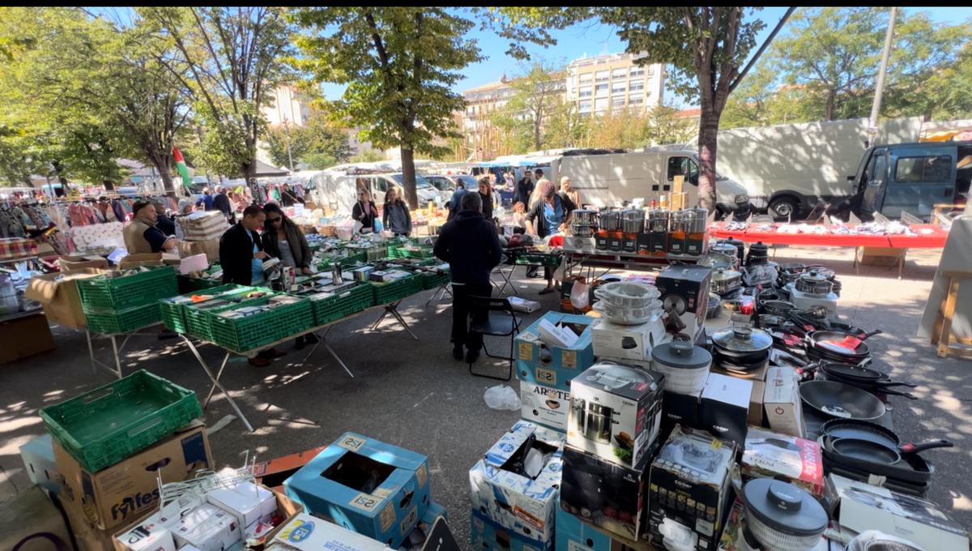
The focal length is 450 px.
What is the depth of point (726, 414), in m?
2.043
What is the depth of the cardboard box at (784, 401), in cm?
234.0
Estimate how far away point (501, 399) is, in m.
4.066
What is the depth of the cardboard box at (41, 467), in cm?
277.9
